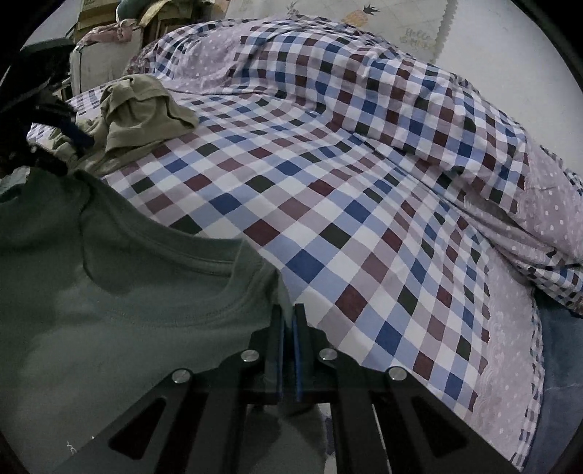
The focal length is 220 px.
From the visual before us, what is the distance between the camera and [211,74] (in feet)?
1.30

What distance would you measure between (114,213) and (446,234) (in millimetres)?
408

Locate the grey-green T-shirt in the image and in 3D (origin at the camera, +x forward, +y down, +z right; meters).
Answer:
[120,314], at (0.114, 0.040, -0.111)

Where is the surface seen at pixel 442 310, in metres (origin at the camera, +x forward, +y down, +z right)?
(0.201, 0.064, 0.173)

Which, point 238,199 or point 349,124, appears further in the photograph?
point 349,124

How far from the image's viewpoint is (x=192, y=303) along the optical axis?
12.9 cm

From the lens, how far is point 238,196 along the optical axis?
21.6 cm

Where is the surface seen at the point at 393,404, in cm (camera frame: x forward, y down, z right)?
(4.9, 4.4, 3.1)

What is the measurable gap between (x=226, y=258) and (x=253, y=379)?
90 millimetres

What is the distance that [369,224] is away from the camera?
0.756 feet

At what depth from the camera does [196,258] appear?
14.2 centimetres

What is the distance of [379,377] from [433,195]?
1.231ft

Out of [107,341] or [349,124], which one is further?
[349,124]

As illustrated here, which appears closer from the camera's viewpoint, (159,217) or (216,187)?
(159,217)

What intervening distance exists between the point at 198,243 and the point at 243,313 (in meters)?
0.06

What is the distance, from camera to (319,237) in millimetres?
206

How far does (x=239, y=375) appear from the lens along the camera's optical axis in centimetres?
6.3

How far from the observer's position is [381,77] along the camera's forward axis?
0.27 meters
